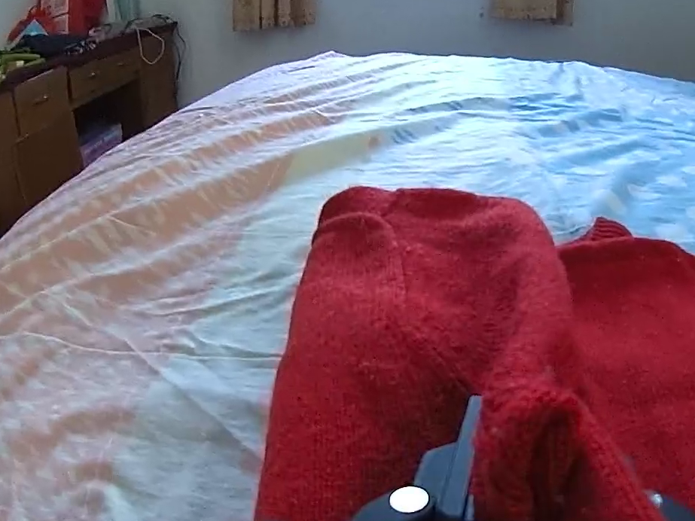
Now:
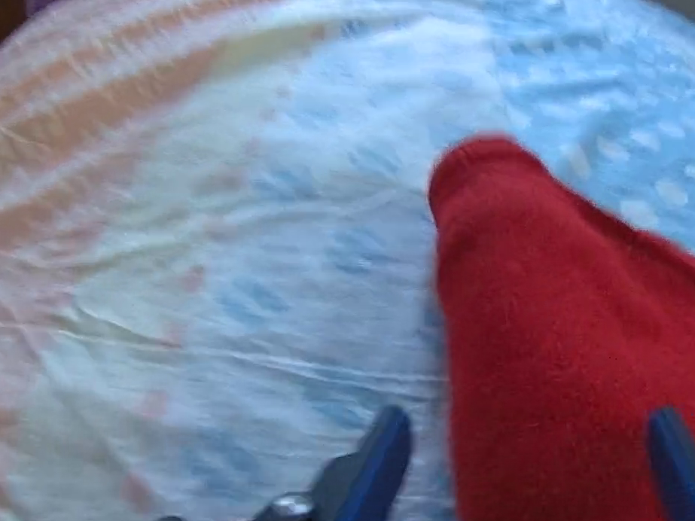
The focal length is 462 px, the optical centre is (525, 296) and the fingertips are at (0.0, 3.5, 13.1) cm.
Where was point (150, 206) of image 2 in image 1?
[253, 270]
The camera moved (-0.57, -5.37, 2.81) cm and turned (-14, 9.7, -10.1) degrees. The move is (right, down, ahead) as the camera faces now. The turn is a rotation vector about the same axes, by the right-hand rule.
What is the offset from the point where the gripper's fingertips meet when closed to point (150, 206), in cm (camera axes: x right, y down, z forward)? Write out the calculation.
In image 1: (253, 270)
Lens distortion: too large to triangulate
Estimated depth ≈ 15.6 cm
Right of the camera ≈ -17.1 cm
Down from the camera ≈ -4.1 cm
Offset = (right, down, depth) - fingertips = (-17.1, -4.1, 15.6) - (0.0, 3.5, 13.1) = (-17.1, -7.6, 2.5) cm
If I closed now, would that point be between the fingertips? no
